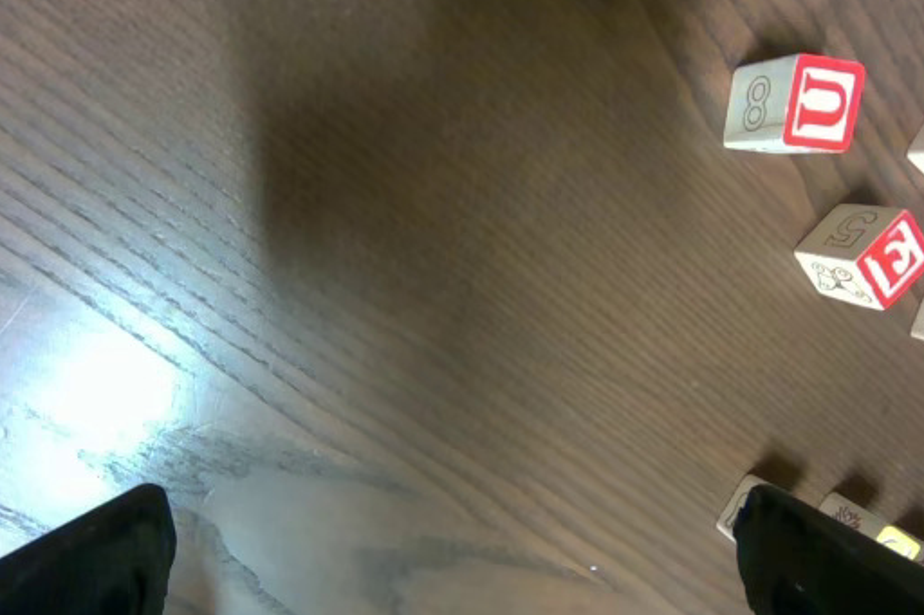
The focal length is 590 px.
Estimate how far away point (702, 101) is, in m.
0.223
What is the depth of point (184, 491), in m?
0.206
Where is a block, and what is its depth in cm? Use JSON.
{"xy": [796, 92], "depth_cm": 19.9}
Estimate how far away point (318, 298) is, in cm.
20.2
